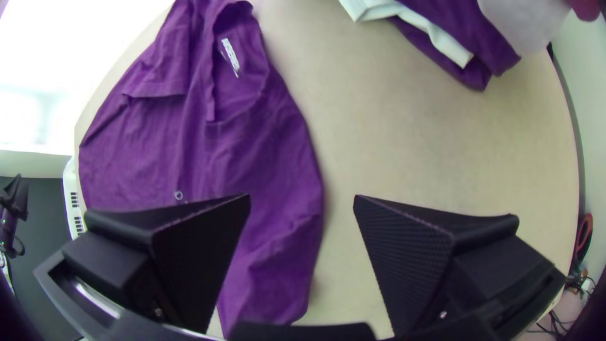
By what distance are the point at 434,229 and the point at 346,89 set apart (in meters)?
0.17

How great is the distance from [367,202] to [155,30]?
45.2cm

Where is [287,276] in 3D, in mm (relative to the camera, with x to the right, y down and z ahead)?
(-17, 137, 196)

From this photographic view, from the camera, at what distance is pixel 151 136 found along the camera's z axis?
0.28 metres

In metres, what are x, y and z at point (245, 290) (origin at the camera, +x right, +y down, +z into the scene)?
(-0.063, 0.157, 0.189)

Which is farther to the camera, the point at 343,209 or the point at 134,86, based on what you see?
the point at 134,86

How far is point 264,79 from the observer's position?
0.20 m

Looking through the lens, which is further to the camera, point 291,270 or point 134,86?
point 134,86

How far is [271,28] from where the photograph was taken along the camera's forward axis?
8.92 inches

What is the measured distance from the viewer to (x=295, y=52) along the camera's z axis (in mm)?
216

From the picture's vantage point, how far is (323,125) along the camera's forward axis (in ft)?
0.67

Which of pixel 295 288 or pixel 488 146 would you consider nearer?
pixel 488 146

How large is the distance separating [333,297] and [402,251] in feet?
0.60

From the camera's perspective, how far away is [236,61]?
22.4 centimetres

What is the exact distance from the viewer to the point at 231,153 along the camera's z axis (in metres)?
0.20

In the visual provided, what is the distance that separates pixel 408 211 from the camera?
0.204 feet

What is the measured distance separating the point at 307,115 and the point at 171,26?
260 mm
